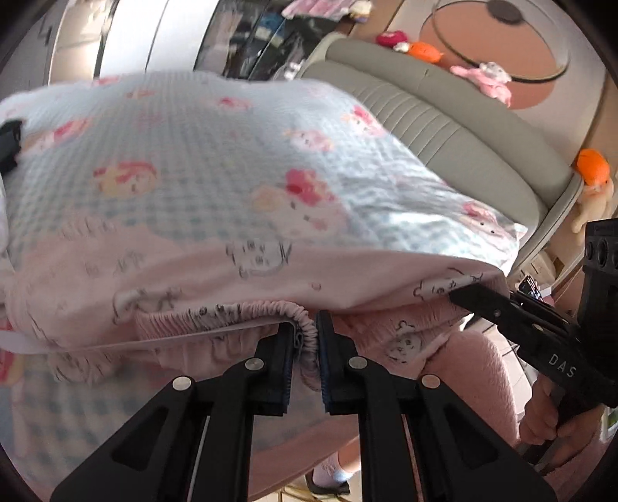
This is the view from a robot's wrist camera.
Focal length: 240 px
pixel column 372, row 126 depth (from camera): 772 millimeters
shallower of pixel column 431, row 266 and pixel column 391, row 182: pixel column 431, row 266
lens-to-pixel column 406, row 287 distance: 127 millimeters
line length pixel column 431, row 266 to pixel column 372, row 126: 830 millimeters
camera range to pixel column 180, row 174: 346 millimeters
viewer distance to pixel column 190, row 223: 282 millimeters
